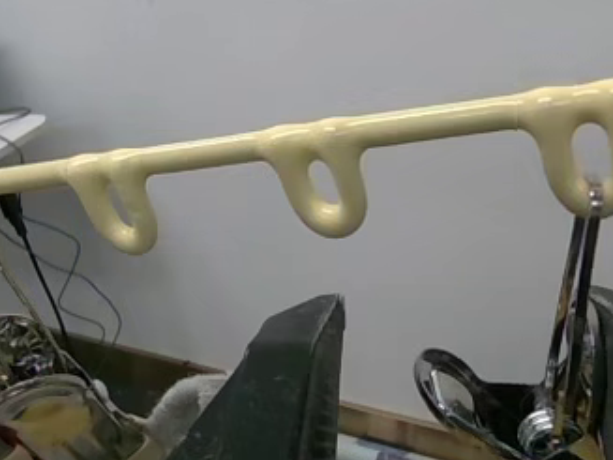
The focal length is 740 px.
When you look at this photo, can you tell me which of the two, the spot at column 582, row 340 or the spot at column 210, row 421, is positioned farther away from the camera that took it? spot at column 582, row 340
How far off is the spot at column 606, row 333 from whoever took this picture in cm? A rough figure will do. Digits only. 9
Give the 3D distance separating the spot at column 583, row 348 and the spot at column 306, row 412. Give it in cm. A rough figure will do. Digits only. 5
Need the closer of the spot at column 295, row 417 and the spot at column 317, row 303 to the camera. spot at column 295, row 417
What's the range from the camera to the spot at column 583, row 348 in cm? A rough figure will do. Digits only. 10
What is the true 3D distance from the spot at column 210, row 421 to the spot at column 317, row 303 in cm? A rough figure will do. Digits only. 3
